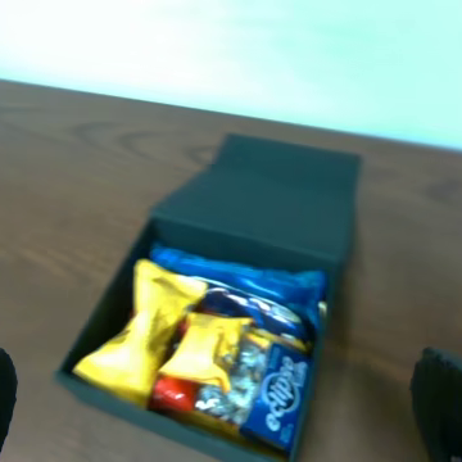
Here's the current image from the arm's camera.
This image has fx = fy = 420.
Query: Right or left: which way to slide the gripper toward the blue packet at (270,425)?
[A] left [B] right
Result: [B] right
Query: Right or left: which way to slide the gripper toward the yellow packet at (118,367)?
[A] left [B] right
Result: [A] left
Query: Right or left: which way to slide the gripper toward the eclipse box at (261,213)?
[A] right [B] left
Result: [A] right
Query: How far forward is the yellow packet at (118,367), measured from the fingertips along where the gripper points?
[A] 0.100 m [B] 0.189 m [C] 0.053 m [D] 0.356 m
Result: [B] 0.189 m
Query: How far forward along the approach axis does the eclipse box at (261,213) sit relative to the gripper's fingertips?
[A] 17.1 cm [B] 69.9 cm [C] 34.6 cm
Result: [C] 34.6 cm
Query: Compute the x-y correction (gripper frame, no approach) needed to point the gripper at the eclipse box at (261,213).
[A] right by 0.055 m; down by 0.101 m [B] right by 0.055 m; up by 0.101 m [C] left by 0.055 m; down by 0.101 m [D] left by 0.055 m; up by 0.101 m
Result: [A] right by 0.055 m; down by 0.101 m
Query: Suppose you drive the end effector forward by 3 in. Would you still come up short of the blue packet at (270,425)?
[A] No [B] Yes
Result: [B] Yes
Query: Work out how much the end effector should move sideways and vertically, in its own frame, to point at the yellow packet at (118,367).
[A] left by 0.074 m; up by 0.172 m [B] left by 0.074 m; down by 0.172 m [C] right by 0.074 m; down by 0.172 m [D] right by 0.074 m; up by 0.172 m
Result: [B] left by 0.074 m; down by 0.172 m
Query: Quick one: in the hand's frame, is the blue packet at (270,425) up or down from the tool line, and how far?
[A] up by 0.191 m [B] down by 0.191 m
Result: [B] down by 0.191 m
